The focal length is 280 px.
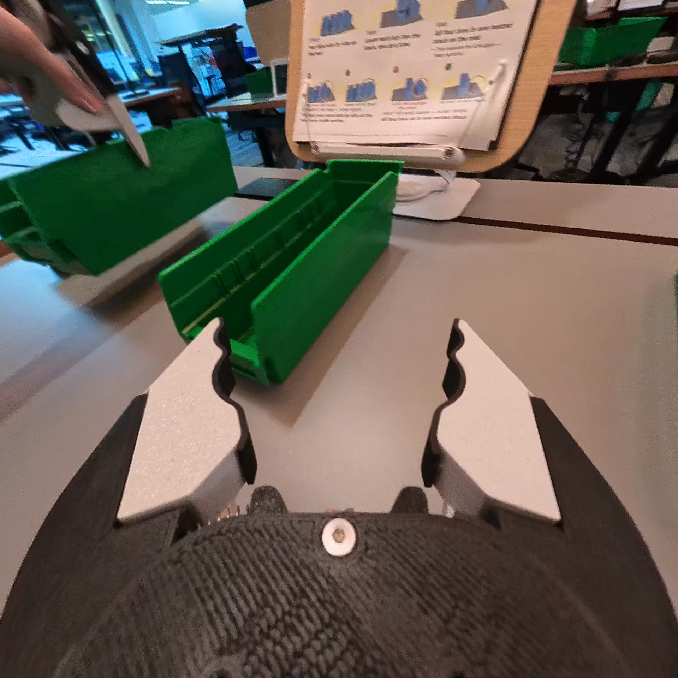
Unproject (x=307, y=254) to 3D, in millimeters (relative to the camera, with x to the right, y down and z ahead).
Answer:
(-25, -66, 222)

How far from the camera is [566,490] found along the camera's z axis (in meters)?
0.061

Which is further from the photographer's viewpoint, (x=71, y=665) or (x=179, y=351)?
(x=179, y=351)

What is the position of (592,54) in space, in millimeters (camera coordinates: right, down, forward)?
(947, -1065, 1065)

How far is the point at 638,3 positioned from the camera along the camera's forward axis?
4.864 ft

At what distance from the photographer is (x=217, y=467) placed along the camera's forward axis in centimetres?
6.4

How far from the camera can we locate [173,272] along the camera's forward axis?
0.231m

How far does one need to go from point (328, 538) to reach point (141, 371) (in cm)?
32.2

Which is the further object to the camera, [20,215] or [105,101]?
[20,215]

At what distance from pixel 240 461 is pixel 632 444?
0.260 m

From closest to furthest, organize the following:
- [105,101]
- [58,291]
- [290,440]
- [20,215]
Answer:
[290,440]
[105,101]
[20,215]
[58,291]

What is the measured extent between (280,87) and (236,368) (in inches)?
85.51

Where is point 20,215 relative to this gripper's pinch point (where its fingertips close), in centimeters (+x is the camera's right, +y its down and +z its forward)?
(-35.6, -12.4, 16.5)

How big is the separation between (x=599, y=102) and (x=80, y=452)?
1.797 metres

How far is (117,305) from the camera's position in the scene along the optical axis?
38.8 centimetres

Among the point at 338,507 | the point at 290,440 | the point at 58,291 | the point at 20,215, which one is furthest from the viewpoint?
the point at 58,291

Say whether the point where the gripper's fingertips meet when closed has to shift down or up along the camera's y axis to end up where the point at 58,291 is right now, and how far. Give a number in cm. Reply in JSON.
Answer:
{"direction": "up", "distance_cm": 5.7}

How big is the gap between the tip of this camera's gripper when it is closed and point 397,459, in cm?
12.3

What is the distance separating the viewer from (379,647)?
0.127 feet

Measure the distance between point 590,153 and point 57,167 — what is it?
10.240ft

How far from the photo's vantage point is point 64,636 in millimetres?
42

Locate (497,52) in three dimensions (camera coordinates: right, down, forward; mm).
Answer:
(168, -305, 303)

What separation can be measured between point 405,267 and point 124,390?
13.49 inches

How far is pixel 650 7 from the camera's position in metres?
1.461

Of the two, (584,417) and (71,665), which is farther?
(584,417)

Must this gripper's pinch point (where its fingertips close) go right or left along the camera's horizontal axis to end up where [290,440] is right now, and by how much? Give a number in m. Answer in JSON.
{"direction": "left", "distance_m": 0.039}

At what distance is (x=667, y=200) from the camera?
0.398m
